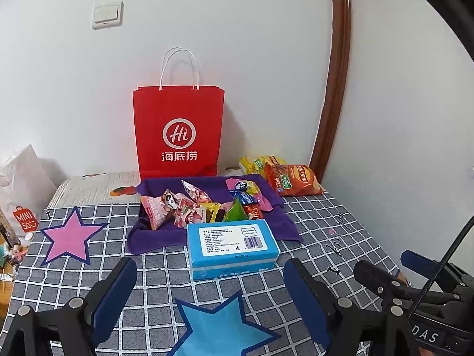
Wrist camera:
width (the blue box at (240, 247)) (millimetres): 97
